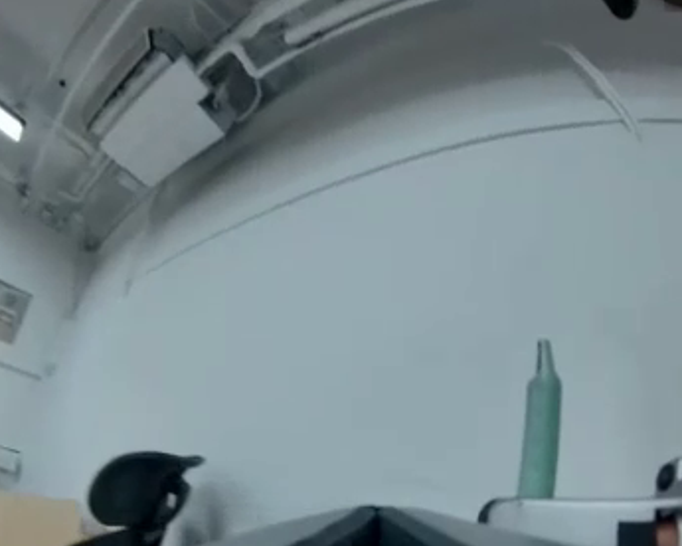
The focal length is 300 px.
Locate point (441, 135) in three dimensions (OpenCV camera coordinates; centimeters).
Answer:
(31.6, -46.0, 95.6)

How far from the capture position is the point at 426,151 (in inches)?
37.06

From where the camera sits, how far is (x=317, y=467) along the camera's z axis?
21.59 inches

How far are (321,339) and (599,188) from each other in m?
0.80

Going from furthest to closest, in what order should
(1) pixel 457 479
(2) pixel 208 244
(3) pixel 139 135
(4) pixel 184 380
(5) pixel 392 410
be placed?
(3) pixel 139 135, (2) pixel 208 244, (4) pixel 184 380, (5) pixel 392 410, (1) pixel 457 479

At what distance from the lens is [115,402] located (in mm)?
1099

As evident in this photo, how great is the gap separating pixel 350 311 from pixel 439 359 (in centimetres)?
25.7

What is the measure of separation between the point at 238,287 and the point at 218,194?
696 millimetres

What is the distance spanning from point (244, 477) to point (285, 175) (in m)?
1.10

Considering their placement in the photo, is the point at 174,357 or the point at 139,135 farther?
the point at 139,135

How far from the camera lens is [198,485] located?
2.171 feet

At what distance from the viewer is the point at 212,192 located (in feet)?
5.05

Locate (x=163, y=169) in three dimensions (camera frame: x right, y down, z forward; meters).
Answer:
(-1.150, -0.731, 1.877)

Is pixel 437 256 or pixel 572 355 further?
pixel 437 256

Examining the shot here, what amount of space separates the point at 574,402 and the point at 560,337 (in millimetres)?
128

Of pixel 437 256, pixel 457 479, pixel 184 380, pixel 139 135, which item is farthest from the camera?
pixel 139 135

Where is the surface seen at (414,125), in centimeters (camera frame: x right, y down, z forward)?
(24.7, -53.1, 105.1)

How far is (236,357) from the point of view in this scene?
2.783 feet

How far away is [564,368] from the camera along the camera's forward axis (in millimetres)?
442

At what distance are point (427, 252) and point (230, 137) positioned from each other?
1.70 m

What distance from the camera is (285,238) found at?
102.6 centimetres

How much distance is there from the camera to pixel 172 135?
1694mm
